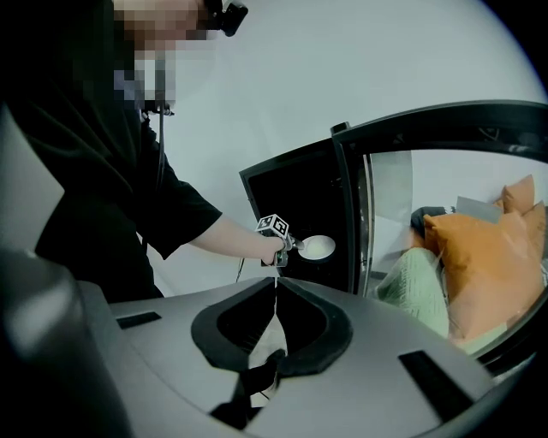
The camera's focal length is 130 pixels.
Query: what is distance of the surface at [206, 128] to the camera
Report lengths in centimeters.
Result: Approximately 63.5 centimeters.
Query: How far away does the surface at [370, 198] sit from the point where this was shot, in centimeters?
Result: Approximately 18.8 centimeters.
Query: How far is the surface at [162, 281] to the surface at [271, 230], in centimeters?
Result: Approximately 68.3 centimeters.
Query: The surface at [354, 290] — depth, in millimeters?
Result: Approximately 283 millimeters.
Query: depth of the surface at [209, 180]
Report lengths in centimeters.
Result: Approximately 67.9 centimeters.
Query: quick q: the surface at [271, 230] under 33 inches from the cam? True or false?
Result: True.
